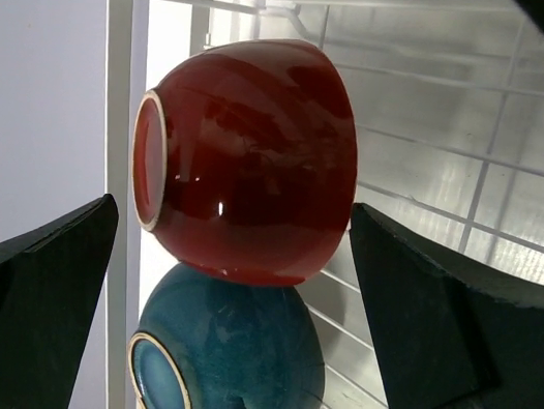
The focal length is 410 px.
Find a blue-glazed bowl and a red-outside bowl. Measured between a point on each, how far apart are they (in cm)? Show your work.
Blue-glazed bowl: pixel (216, 344), depth ≈ 20.0 cm
Red-outside bowl: pixel (244, 142), depth ≈ 13.5 cm
Gap in the image plane ≈ 9.8 cm
Depth gap = 20.0 - 13.5 = 6.5 cm
Total distance = √(gap in the image plane² + depth gap²) = √(9.8² + 6.5²) = 11.8 cm
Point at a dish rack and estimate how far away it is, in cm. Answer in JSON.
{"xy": [464, 98], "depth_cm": 19.5}
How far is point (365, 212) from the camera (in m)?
0.133
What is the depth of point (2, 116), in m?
0.326
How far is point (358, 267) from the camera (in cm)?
13.9
